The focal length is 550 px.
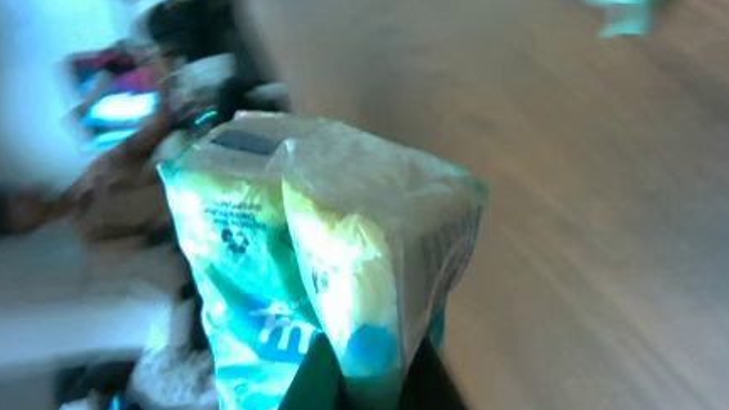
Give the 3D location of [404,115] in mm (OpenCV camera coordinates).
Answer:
(27, -59, 358)

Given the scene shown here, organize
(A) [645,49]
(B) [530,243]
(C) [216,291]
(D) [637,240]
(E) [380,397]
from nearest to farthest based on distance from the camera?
1. (E) [380,397]
2. (C) [216,291]
3. (A) [645,49]
4. (D) [637,240]
5. (B) [530,243]

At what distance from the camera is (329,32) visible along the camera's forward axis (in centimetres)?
45.8

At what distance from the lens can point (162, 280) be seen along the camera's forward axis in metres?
0.414

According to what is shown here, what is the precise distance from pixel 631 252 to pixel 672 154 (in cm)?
4.3

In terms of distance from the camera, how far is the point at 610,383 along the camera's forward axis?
22.8 cm

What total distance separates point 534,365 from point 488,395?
2.64 inches

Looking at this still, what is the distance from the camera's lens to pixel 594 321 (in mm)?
227

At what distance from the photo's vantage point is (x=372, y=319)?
0.258ft

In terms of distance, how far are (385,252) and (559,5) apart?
16.8 centimetres

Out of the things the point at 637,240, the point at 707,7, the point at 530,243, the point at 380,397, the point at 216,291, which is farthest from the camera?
the point at 530,243

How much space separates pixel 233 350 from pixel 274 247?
1.16 inches

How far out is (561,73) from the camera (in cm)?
21.1

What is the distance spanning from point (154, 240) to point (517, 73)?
0.316 meters

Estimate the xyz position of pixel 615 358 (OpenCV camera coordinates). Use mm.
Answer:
(102, 62, 222)

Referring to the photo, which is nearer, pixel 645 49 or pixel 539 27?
pixel 645 49

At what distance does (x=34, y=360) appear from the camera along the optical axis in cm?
40.7

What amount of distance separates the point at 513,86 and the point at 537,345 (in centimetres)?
12.8

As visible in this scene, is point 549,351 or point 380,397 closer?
point 380,397

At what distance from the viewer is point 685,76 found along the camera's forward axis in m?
0.160

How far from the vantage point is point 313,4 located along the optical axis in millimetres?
484

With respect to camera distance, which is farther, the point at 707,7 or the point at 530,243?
the point at 530,243

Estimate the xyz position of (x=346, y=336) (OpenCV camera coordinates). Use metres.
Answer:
(-0.002, 0.019, 0.080)
